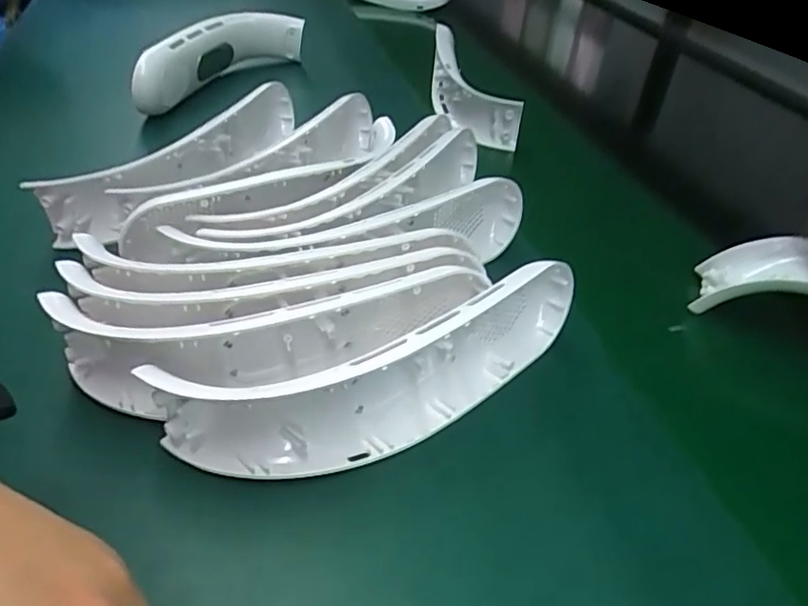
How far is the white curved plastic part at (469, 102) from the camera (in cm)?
54.7
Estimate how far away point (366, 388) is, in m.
0.234
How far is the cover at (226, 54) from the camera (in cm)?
56.0
